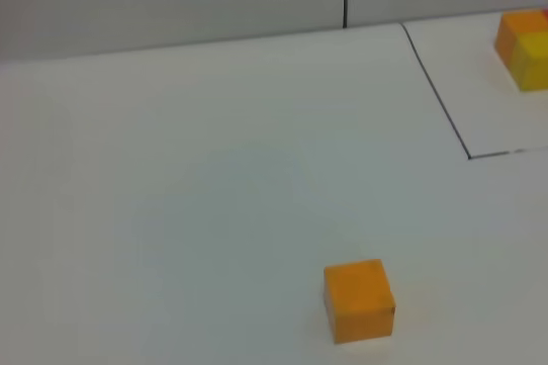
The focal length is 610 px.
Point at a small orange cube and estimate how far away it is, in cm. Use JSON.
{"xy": [359, 300], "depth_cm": 40.7}
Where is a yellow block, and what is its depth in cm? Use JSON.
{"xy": [541, 58], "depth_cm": 58.3}
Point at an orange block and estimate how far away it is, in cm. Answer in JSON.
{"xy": [517, 24], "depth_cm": 62.1}
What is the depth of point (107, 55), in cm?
68.7
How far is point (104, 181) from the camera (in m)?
0.55
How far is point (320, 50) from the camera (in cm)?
67.6
